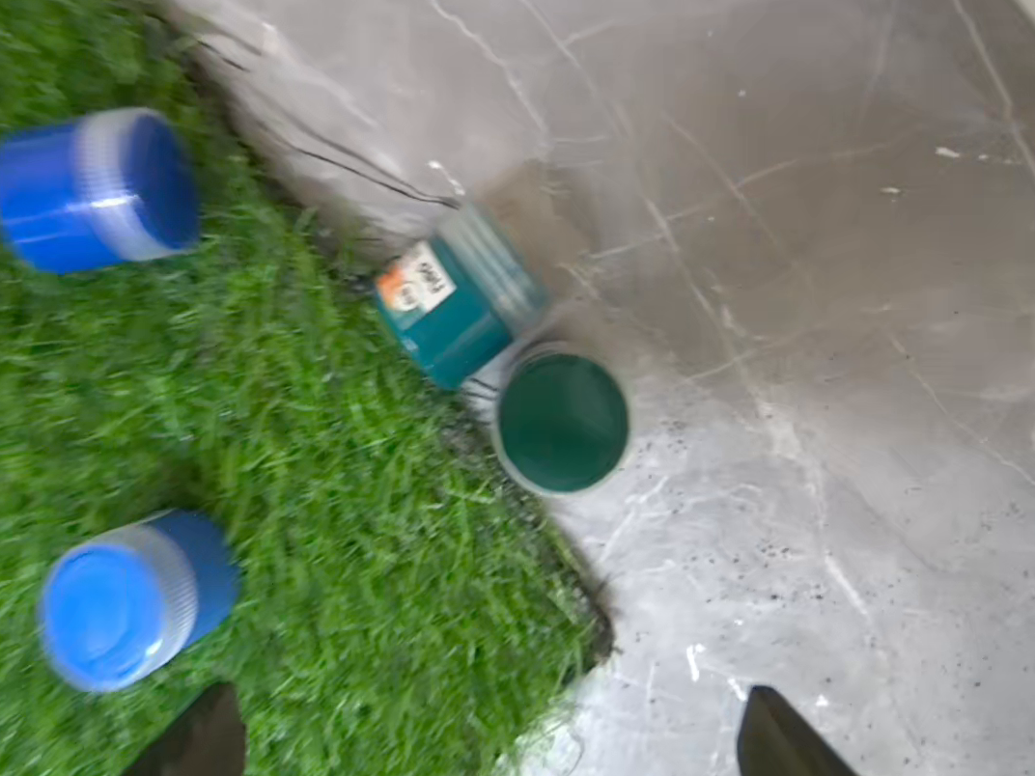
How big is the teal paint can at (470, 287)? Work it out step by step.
Real size ≈ 3.8 cm
Edges: (400, 343), (516, 252)
Apparent size = √((516 − 400)² + (343 − 252)²) = 147 px
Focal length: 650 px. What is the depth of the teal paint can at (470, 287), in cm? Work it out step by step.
Distance = focal length × real size ÷ apparent size = 650 × 3.8 ÷ 147 = 16.8 cm
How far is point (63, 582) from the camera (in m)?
0.162
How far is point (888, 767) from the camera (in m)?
0.195
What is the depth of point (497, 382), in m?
0.190
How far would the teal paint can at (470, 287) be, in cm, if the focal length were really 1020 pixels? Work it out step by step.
Distance = focal length × real size ÷ apparent size = 1020 × 3.8 ÷ 147 = 26.4 cm
